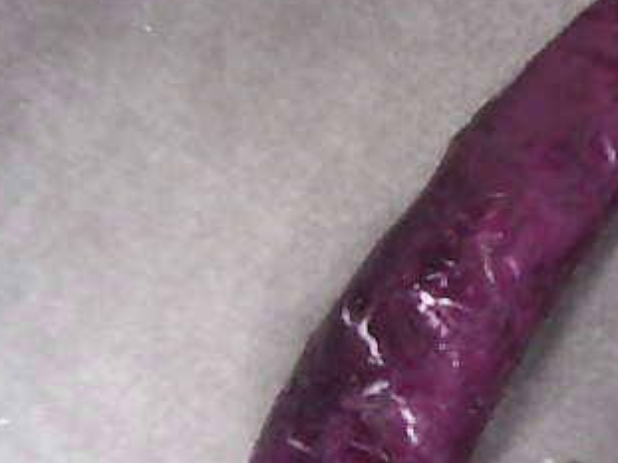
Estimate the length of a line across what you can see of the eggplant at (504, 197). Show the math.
Physical size ≈ 3.1 cm
Opposite edges: (444, 158), (586, 250)
Size in pixels = sqrt((586 - 444)^2 + (250 - 158)^2) = 169 px
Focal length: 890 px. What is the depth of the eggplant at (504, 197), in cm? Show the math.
Depth = focal length * physical size / size in pixels = 890 * 3.1 / 169 = 16.3 cm
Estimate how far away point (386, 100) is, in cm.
20.4
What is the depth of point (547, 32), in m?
0.195
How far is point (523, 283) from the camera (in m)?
0.159
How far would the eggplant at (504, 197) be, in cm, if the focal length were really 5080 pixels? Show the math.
Depth = focal length * physical size / size in pixels = 5080 * 3.1 / 169 = 93.2 cm
